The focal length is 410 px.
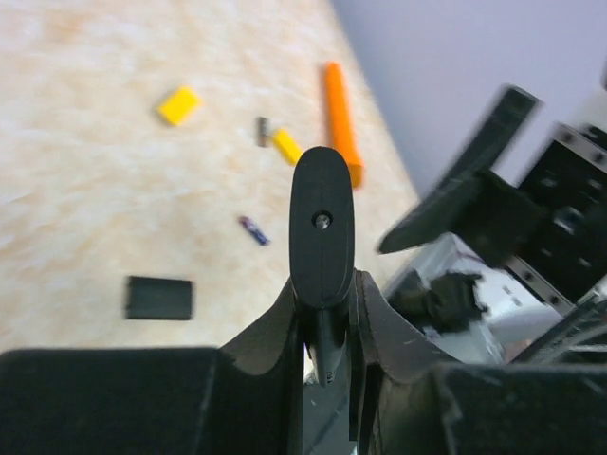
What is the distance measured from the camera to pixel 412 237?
235 millimetres

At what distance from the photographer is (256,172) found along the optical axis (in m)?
0.537

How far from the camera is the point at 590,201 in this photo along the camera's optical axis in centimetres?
21.1

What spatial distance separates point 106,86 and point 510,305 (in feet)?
1.806

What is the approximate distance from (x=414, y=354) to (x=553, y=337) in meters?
0.129

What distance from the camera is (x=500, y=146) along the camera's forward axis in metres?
0.225

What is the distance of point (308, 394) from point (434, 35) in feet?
2.211

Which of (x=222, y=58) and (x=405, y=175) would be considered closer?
(x=222, y=58)

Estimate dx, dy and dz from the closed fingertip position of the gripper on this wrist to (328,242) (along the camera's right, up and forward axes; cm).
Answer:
(-0.5, 1.6, -5.7)

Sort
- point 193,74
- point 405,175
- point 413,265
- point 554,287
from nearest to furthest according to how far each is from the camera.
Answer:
point 554,287 → point 193,74 → point 413,265 → point 405,175

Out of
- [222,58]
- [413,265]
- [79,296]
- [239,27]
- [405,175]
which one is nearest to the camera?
[79,296]

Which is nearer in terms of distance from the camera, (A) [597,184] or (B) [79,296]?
(A) [597,184]

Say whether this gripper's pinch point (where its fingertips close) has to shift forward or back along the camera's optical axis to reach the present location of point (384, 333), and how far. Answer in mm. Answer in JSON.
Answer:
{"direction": "back", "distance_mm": 51}

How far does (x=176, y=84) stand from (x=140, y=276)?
229 mm

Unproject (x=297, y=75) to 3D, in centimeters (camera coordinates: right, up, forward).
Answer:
(-0.9, 24.2, 65.4)

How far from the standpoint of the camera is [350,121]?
2.177 ft

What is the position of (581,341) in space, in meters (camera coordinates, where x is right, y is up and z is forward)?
(0.127, -0.052, 0.177)

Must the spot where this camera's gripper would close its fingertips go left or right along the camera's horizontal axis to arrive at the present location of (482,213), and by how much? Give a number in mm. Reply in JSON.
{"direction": "right", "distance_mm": 103}

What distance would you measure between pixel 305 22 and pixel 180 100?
0.361 m

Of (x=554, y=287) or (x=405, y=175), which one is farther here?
(x=405, y=175)

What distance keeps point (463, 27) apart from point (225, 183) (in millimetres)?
549

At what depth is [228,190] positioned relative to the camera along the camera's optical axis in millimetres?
496

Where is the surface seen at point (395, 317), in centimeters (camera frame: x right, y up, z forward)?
(2.5, -2.4, 10.9)

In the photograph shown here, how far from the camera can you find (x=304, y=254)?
0.092 meters

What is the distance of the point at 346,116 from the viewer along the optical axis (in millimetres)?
665

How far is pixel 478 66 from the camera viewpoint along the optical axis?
73.8cm

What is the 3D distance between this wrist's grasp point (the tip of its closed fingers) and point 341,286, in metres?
0.059
